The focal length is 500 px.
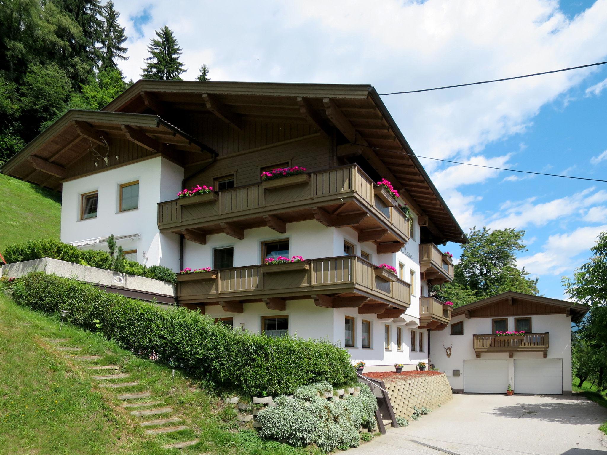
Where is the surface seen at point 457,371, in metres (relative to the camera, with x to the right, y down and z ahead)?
(10.09, 9.39, 32.91)

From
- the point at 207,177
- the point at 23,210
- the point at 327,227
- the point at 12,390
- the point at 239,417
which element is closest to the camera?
the point at 12,390

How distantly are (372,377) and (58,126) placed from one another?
16.9 metres

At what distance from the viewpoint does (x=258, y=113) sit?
19.8 meters

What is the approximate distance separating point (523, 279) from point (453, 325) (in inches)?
601

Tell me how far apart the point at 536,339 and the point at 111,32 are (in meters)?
53.7

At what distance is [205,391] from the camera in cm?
1217

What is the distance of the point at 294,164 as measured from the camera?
63.8 ft

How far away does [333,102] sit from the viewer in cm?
1680

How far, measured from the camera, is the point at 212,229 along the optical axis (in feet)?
67.2

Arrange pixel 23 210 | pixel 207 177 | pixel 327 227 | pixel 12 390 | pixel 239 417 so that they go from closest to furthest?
pixel 12 390 < pixel 239 417 < pixel 327 227 < pixel 207 177 < pixel 23 210

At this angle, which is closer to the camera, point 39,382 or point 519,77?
point 39,382

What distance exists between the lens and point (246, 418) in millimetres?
11547

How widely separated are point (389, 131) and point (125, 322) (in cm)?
1070

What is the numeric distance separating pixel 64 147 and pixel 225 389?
54.6ft

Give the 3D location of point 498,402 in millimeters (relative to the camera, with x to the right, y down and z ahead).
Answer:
(10183, 9145, 26297)

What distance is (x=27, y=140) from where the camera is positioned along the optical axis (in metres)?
44.8

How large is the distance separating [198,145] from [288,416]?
1283 centimetres

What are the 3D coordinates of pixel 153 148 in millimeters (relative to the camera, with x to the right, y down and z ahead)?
(-6322, -3320, 21234)

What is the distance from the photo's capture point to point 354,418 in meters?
13.2

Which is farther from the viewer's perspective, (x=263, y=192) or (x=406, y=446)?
(x=263, y=192)

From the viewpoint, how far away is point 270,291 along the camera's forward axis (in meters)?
17.6

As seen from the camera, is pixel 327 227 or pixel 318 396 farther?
pixel 327 227
